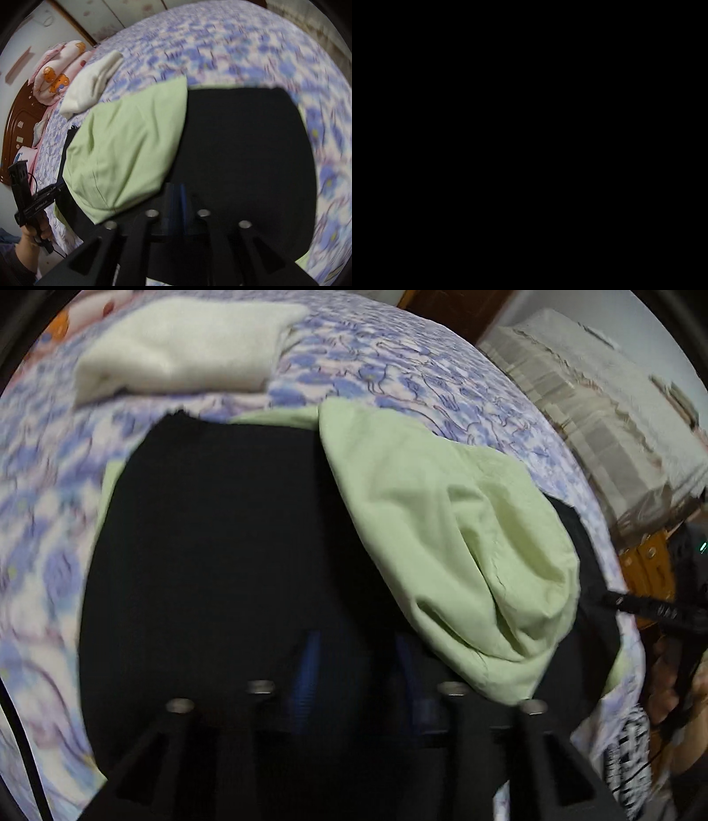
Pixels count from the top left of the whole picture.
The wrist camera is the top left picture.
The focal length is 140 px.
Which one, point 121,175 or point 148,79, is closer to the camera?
point 121,175

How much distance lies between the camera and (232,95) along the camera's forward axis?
0.545ft

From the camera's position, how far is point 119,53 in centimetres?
41.0

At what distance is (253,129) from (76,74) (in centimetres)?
138.7

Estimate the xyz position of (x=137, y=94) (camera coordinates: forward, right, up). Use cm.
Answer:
(23.0, -7.2, 10.8)

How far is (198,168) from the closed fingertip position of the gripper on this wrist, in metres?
0.041

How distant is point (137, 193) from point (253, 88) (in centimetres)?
21.5

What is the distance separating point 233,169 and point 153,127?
4.54 inches

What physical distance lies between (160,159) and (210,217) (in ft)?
0.335

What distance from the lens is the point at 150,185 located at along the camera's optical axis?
0.158m

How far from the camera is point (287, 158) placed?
0.117 meters

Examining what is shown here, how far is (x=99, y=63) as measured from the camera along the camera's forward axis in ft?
1.246

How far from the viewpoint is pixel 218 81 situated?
0.218 meters

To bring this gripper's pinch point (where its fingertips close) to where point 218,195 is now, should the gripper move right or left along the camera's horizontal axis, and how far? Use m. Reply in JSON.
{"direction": "right", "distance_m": 0.045}

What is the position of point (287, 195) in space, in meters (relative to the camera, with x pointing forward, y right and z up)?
(0.104, 0.122, -0.049)

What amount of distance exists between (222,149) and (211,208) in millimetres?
69

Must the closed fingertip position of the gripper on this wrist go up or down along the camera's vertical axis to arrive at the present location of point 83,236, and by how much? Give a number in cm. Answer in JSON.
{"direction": "down", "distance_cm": 15.0}

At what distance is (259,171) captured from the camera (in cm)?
12.8

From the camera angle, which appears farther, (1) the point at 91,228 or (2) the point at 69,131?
(2) the point at 69,131

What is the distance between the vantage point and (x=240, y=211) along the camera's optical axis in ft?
0.408

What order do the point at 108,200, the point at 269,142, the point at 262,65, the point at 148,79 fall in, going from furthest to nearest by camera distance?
the point at 148,79 → the point at 262,65 → the point at 108,200 → the point at 269,142

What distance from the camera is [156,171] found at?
16.0 centimetres

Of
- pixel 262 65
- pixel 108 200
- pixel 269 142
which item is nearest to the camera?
pixel 269 142

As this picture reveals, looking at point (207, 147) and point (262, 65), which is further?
point (262, 65)

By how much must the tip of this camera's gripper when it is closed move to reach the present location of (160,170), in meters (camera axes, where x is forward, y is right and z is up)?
(0.031, -0.020, 0.014)

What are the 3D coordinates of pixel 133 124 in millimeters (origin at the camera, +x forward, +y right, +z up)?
(189, -63, 40)

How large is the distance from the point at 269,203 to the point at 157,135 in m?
0.159
